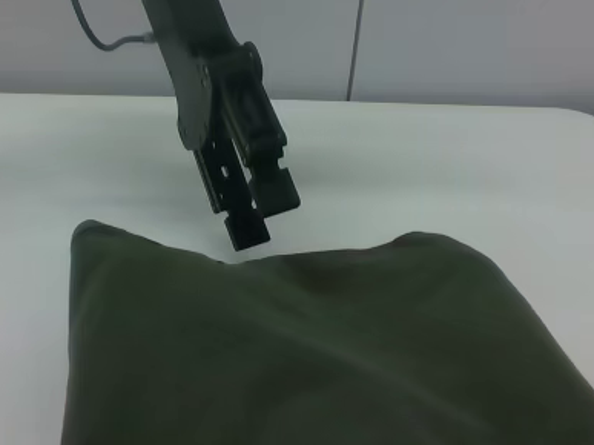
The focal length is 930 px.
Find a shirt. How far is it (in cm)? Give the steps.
Pixel: (335, 401)
Opposite edges: (68, 388), (590, 388)
Apparent size = 590 - 68 = 522 px
Physical size ≈ 22.0 cm
Distance = focal length * physical size / apparent size = 930 * 22.0 / 522 = 39.2 cm
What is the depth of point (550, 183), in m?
0.648
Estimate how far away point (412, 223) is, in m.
0.569
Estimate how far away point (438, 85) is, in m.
0.813
